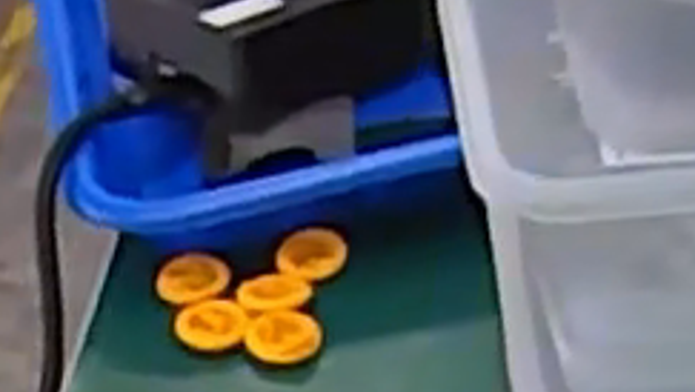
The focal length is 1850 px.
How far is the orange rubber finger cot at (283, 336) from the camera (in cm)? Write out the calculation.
Edge pixels: (243, 339), (323, 339)
True size ~ 2.1 cm
Size in pixels = 323 - 243 = 80 px
Depth = focal length * true size / size in pixels = 1850 * 2.1 / 80 = 48.6 cm
